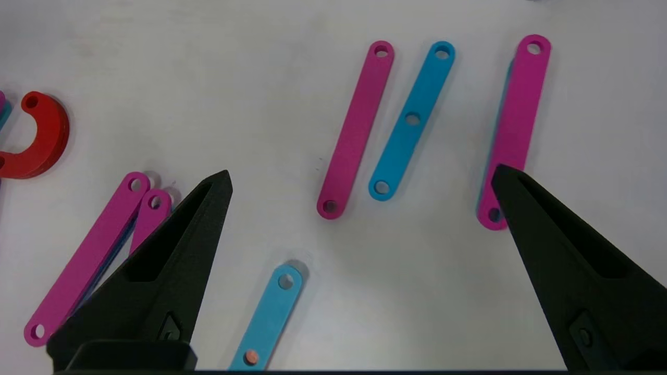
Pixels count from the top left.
### distance from camera to the duller pink strip at 355,132?
22.2 centimeters.

### distance from camera to the blue strip at 422,98?
22.3 centimeters.

### Before I do anything, I need to know how wide the duller pink strip at 355,132 is.
1.8 centimeters.

### Edge to edge, how wide is the blue strip at 422,98?
1.8 centimeters.

### Please, the length of the duller pink strip at 355,132?
12.7 centimeters.

### How long do you think the blue strip at 422,98 is?
11.7 centimeters.

